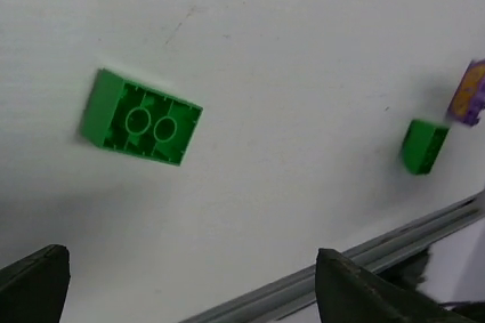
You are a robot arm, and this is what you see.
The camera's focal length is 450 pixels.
### Which direction in the camera image, right or left, would you advise sending the gripper so it ends up farther from the small green lego at (423, 140)?
Options: right | left
left

### To start with the rightmost of the two items in the image, which should the arm pick up, the green brick at (135, 120) or the small green lego at (423, 140)?
Options: the small green lego | the green brick
the small green lego

